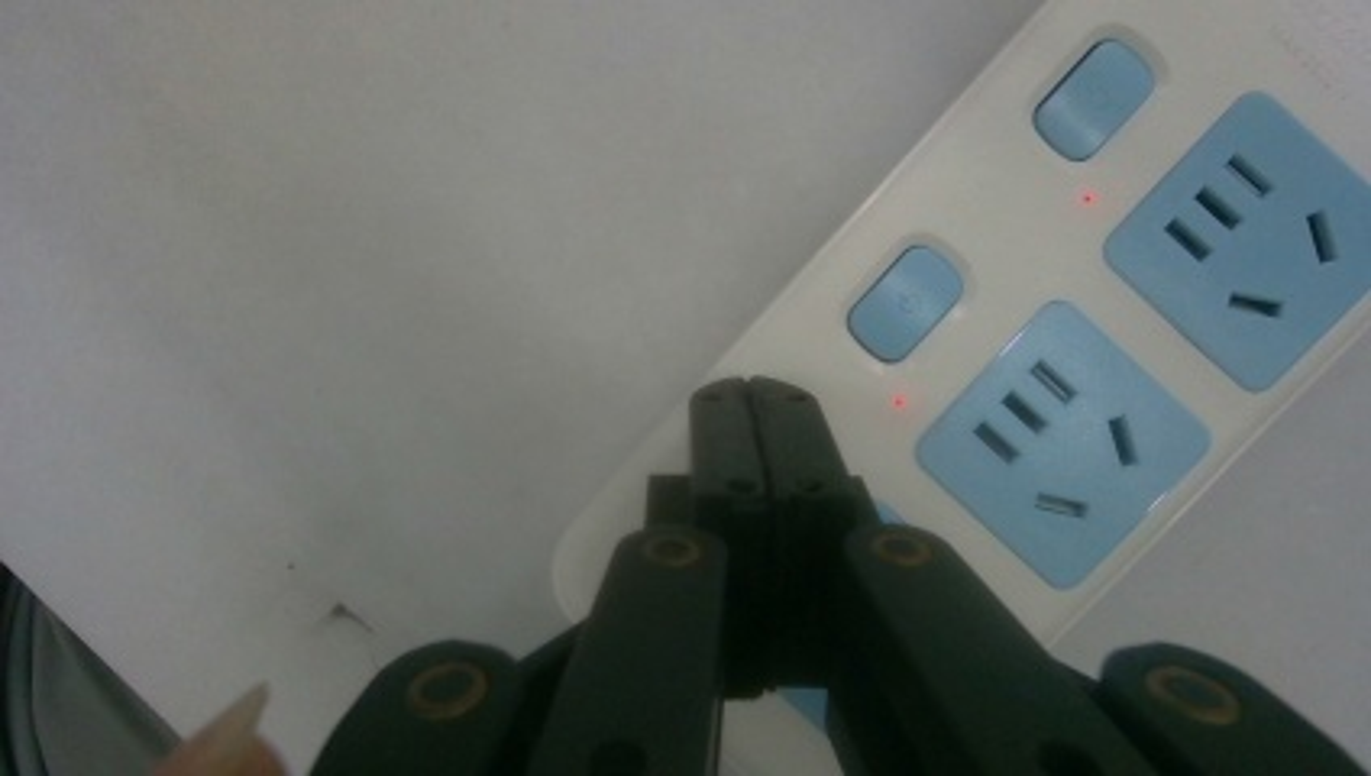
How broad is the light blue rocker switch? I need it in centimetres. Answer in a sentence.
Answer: Edge to edge, the light blue rocker switch spans 1.1 cm.
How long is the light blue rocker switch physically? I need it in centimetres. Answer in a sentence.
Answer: Measured end to end, the light blue rocker switch is approximately 1.8 cm.
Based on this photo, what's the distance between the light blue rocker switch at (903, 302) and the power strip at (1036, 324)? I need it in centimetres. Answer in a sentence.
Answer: distance from the light blue rocker switch to the power strip is roughly 2.1 cm
